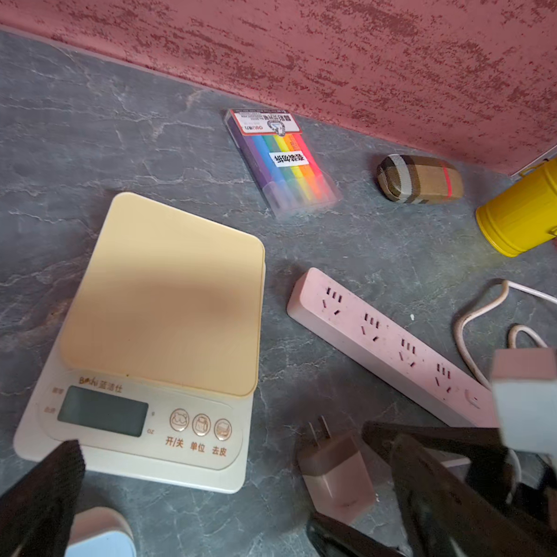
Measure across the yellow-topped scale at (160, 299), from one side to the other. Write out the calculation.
Actual size ~ 12.7 cm
Edge pixels: (63, 323), (259, 357)
Size in the image = sqrt((259 - 63)**2 + (357 - 323)**2) = 199 px
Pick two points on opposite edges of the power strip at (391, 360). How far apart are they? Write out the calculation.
Actual size ~ 5.0 cm
Edge pixels: (380, 378), (410, 333)
Size in the image = sqrt((410 - 380)**2 + (378 - 333)**2) = 54 px
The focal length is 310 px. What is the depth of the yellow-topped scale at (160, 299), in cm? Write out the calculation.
Distance = focal length * actual size / size in the image = 310 * 12.7 / 199 = 19.8 cm
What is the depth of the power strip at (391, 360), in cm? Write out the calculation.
Distance = focal length * actual size / size in the image = 310 * 5.0 / 54 = 28.7 cm
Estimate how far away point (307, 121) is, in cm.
44.0
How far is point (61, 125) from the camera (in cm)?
28.3
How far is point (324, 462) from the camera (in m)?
0.220
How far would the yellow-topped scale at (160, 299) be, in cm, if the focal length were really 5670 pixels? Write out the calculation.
Distance = focal length * actual size / size in the image = 5670 * 12.7 / 199 = 361.9 cm
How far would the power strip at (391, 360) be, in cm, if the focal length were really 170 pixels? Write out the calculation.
Distance = focal length * actual size / size in the image = 170 * 5.0 / 54 = 15.7 cm
